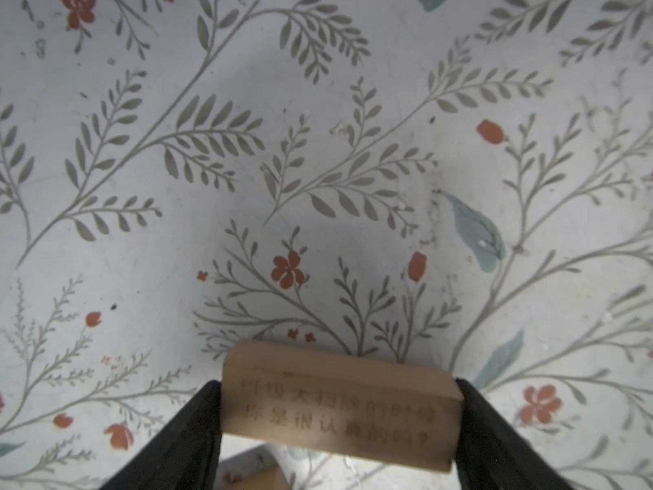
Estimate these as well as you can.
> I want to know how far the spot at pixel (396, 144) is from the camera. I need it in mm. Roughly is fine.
95 mm.
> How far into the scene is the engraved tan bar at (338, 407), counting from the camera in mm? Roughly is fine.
84 mm.
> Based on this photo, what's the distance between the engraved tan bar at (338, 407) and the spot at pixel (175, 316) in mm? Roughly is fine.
70 mm.
